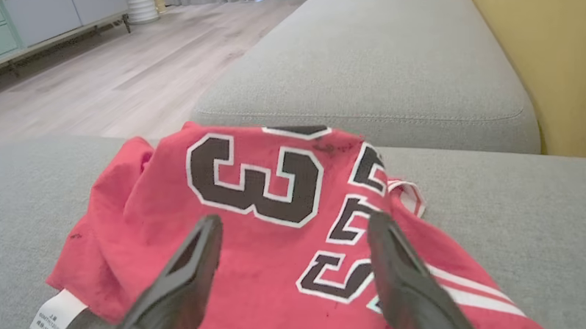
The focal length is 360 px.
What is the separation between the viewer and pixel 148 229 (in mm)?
222

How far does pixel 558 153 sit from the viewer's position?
0.497 metres

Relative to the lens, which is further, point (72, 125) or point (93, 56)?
point (93, 56)

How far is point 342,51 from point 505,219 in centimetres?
49.3

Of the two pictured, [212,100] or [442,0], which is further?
[442,0]

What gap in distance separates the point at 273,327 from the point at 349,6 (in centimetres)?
100.3

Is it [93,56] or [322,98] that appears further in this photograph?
[93,56]

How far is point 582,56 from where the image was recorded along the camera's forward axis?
1.477 ft

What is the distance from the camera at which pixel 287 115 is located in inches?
22.46

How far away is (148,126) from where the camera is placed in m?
1.407

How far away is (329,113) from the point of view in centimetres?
55.3

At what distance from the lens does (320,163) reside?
7.72 inches

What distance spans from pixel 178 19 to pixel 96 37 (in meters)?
0.688

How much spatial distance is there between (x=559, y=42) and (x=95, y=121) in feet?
5.090

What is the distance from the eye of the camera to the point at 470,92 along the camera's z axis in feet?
1.743

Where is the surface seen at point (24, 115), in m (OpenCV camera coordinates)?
(-1.256, -0.229, 1.680)

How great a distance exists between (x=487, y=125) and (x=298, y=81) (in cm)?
29.1

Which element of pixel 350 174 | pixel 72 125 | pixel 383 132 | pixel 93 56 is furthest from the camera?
pixel 93 56

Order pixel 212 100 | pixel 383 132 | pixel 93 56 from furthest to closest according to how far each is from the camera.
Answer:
pixel 93 56, pixel 212 100, pixel 383 132

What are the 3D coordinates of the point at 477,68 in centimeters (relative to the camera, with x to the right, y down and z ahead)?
(29.3, -15.2, 59.0)

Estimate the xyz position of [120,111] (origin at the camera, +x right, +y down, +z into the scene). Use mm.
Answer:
(-744, -229, 1576)

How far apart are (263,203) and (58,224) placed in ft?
0.720

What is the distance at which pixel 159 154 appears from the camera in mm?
218
